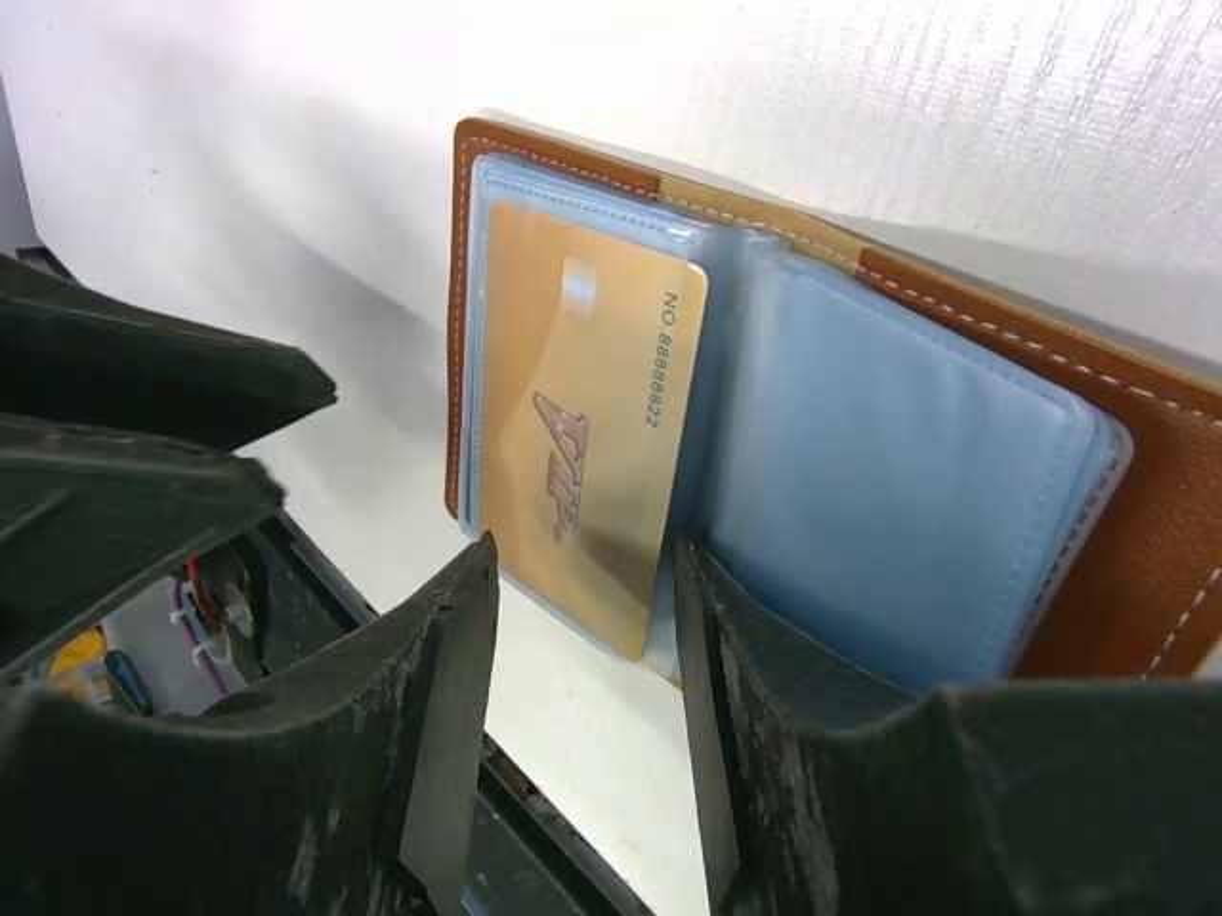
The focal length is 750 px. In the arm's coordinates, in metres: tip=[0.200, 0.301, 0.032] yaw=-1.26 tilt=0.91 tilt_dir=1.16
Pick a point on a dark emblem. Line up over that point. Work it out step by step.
Dark emblem: at (575, 449)
Going straight down, the gripper lands at: (600, 554)
Error right in the picture: about -0.006 m
Error up in the picture: about 0.021 m
Picture right, in the arm's axes = (cos(yaw), sin(yaw)) = (cos(-1.26), sin(-1.26)) = (0.306, -0.952)
Picture up, in the arm's axes = (-sin(yaw), cos(yaw)) = (0.952, 0.306)
Move = error right * picture right + error up * picture up = -0.006 * (0.306, -0.952) + 0.021 * (0.952, 0.306) = (0.018, 0.012) m
Target = tip + move = (0.200, 0.301) + (0.018, 0.012) = (0.218, 0.313) m
Distance to move = sqrt(0.018^2 + 0.012^2) = 0.022 m
Lined up to begin with (within 0.02 m)? 0.022 >= 0.02, so no
